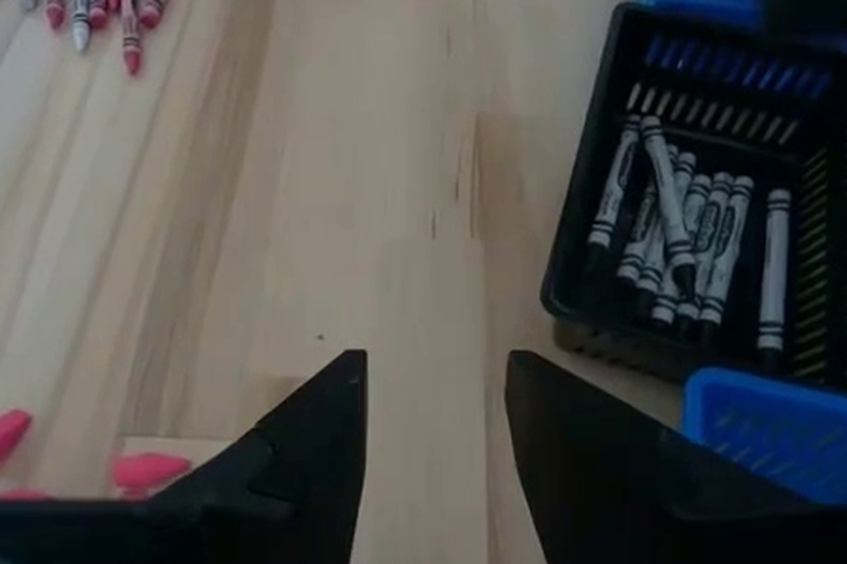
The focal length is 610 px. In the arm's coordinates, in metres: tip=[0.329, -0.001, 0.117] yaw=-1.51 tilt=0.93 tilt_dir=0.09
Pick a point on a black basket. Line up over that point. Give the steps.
Black basket: at (587, 251)
Going straight down, the gripper lands at: (433, 524)
Offset right in the image ~ 0.066 m
Offset up in the image ~ 0.104 m
Image right, in the arm's axes = (cos(yaw), sin(yaw)) = (cos(-1.51), sin(-1.51)) = (0.061, -0.998)
Image up, in the arm's axes = (-sin(yaw), cos(yaw)) = (0.998, 0.061)
Move = offset right * image right + offset up * image up = 0.066 * (0.061, -0.998) + 0.104 * (0.998, 0.061) = (0.108, -0.060) m
New position = tip + move = (0.329, -0.001) + (0.108, -0.060) = (0.437, -0.061) m
Length of the move = sqrt(0.108**2 + (-0.060)**2) = 0.124 m
Lined up before the move (within 0.02 m)? 0.124 >= 0.02, so no
